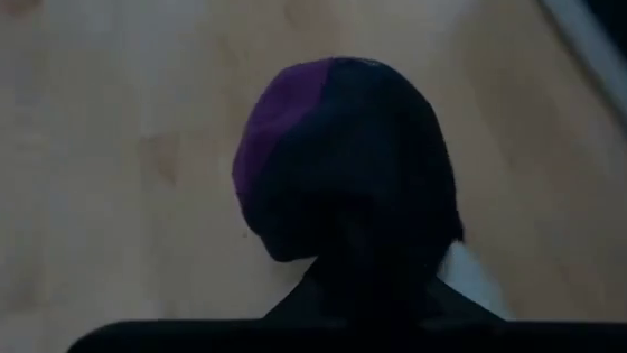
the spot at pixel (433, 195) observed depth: 0.106 metres.
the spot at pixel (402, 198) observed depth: 0.101 metres.
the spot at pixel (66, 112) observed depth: 0.178 metres.
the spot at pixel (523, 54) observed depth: 0.207 metres.
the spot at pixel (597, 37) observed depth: 0.198 metres.
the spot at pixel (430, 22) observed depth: 0.213 metres.
